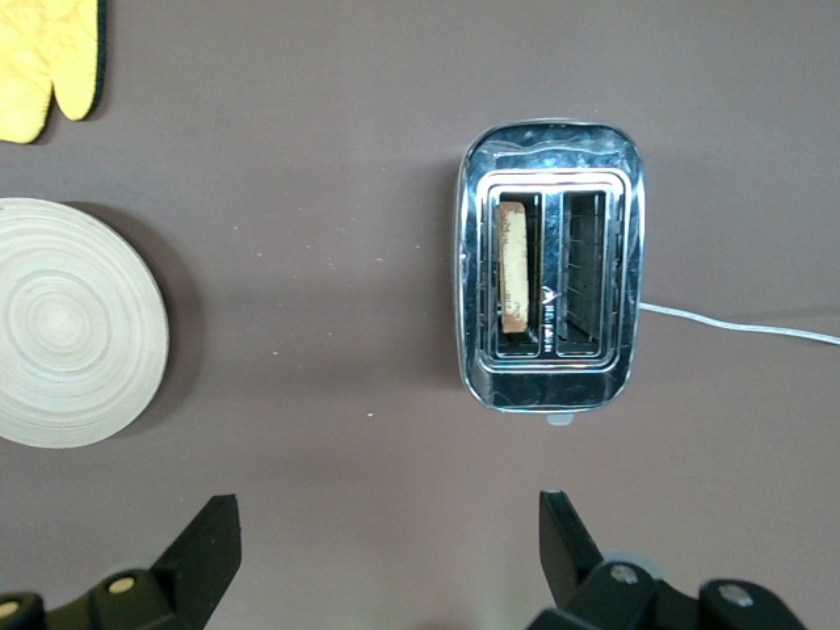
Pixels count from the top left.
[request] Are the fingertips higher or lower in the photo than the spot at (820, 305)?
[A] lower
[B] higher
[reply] A
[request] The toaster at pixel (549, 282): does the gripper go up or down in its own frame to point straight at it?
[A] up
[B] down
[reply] A
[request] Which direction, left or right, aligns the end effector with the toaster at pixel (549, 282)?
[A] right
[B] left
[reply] A
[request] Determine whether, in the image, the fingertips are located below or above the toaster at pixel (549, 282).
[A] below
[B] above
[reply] A
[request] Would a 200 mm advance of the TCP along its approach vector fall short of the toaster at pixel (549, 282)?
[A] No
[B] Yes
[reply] B
